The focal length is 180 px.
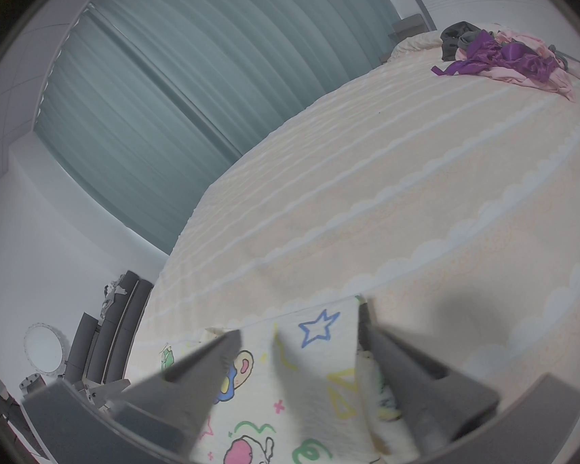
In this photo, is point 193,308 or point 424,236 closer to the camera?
point 424,236

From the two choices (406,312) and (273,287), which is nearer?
(406,312)

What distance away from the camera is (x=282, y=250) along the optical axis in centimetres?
20.3

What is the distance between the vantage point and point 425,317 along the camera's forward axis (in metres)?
0.08

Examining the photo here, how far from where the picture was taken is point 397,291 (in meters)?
0.10

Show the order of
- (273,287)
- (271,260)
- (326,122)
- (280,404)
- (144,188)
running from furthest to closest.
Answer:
1. (144,188)
2. (326,122)
3. (271,260)
4. (273,287)
5. (280,404)

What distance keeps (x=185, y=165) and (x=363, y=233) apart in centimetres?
164.1

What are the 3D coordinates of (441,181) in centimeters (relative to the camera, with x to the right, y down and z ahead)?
(13.3, -4.6, 12.2)

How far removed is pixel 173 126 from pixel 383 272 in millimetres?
1656

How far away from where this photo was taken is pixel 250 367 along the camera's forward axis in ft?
0.32

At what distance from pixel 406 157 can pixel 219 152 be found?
1452 millimetres

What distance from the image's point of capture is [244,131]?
1222mm

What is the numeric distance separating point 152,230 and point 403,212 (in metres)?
2.32

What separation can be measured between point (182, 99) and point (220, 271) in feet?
4.79

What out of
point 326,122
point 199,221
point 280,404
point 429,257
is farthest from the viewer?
point 199,221

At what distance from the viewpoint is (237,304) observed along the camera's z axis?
0.19m

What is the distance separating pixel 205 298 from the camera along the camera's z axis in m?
0.25

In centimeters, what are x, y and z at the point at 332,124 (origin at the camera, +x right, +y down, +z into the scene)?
(10.3, -26.7, 39.2)

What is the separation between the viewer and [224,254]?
0.30m

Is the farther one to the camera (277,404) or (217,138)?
(217,138)

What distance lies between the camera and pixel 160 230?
1.75m

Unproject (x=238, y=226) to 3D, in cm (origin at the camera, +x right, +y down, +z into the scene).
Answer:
(-9.9, -1.1, 33.6)

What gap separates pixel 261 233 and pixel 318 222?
99 millimetres
